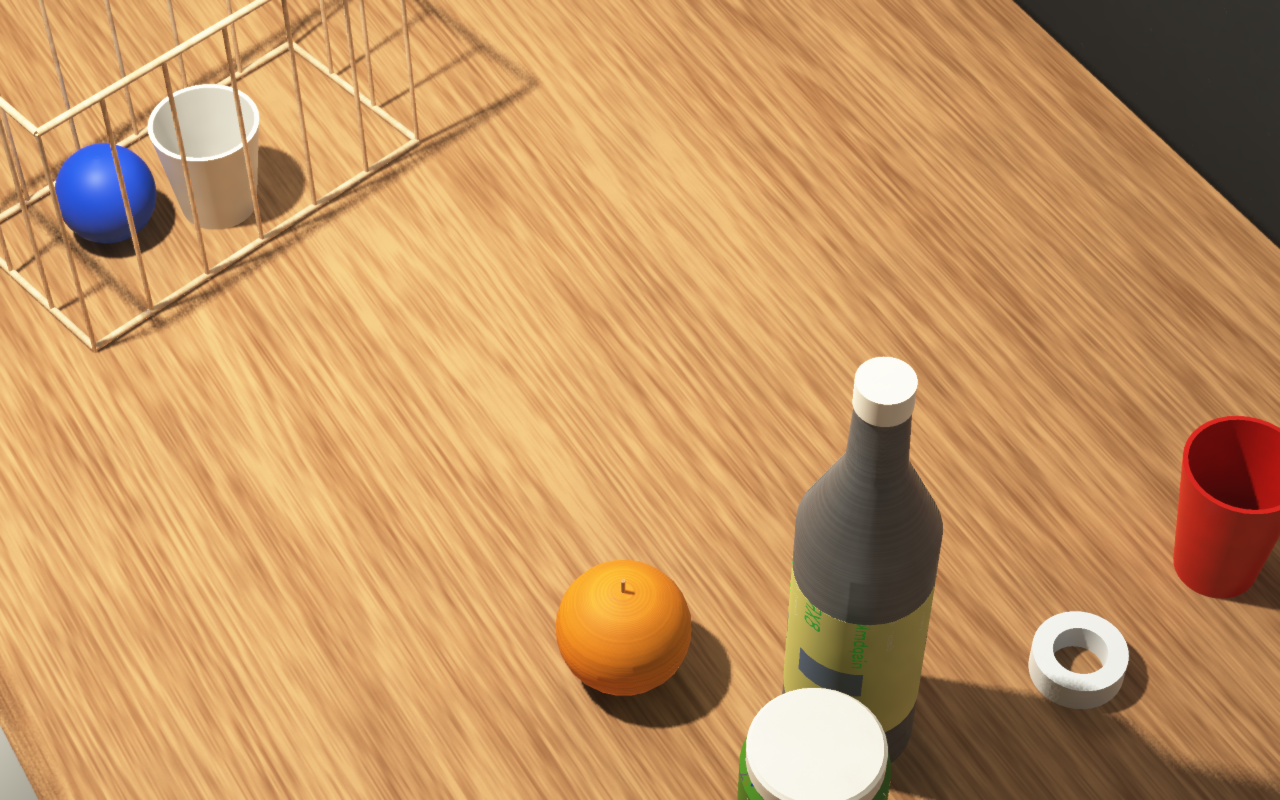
1. Camera-to-surface at x=642, y=52 range?
1.75 m
2. Taking depth into account, what's the distance between the cup near x=1215, y=529 and the ball near x=101, y=195?
0.74 m
3. please estimate depth for the surface at x=852, y=635
1.25 m
4. Compute the depth of the surface at x=228, y=158 in camera coordinates.
1.58 m
5. For the log: distance between the bottle near x=867, y=561 and the surface at x=383, y=197?
0.57 m
